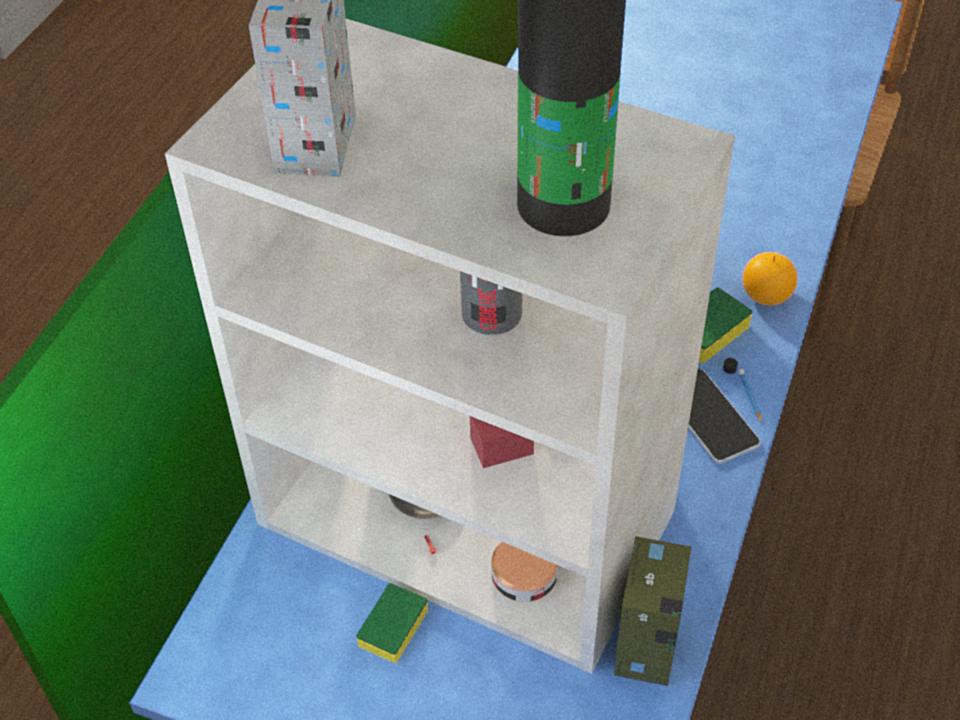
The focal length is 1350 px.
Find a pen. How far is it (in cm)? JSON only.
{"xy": [750, 393], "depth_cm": 194.3}
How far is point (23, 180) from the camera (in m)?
3.655
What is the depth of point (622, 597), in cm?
167.8
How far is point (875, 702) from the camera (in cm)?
261.6
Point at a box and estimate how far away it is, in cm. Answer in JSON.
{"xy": [304, 83], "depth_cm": 122.0}
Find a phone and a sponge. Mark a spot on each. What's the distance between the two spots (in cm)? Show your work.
Phone: at (718, 423), depth ≈ 190.8 cm
Sponge: at (392, 622), depth ≈ 168.5 cm
Gap across the image ≈ 50.5 cm
Depth gap = 190.8 - 168.5 = 22.3 cm
Total distance = sqrt(gap across the image^2 + depth gap^2) = sqrt(50.5^2 + 22.3^2) = 55.2 cm
